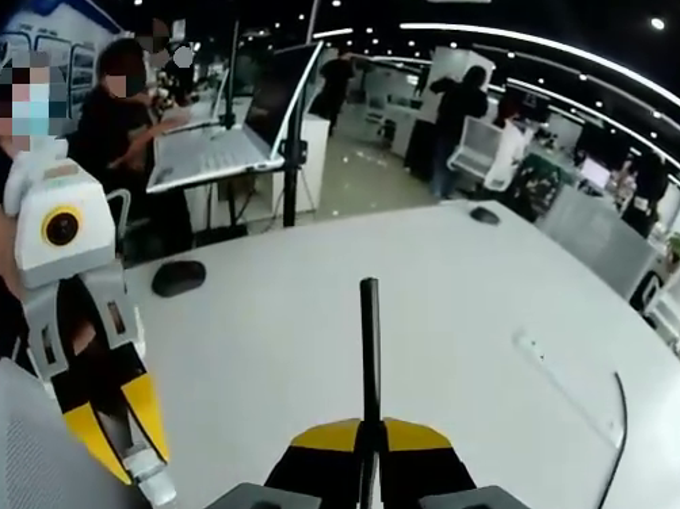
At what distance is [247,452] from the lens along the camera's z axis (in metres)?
0.237

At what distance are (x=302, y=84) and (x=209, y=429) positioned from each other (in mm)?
526

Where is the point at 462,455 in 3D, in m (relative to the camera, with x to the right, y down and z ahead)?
(0.140, 0.233, 0.251)

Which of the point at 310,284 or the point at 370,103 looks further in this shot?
the point at 370,103

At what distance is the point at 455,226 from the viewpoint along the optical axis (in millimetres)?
738

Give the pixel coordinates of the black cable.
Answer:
(367, 332)

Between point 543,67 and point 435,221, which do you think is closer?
point 435,221

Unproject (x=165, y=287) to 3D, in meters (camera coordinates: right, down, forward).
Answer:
(-0.277, 0.046, 0.392)

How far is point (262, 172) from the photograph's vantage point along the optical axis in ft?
1.663

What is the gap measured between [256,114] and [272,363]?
565mm

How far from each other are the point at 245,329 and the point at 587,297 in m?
0.827

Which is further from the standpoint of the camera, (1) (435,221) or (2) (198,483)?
(1) (435,221)

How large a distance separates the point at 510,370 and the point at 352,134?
14.964 feet

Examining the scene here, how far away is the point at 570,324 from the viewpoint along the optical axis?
46.4cm

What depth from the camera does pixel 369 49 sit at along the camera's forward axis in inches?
180.98

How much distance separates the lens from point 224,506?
42 mm

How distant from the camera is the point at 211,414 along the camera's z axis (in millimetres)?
265

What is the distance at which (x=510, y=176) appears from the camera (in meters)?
2.374
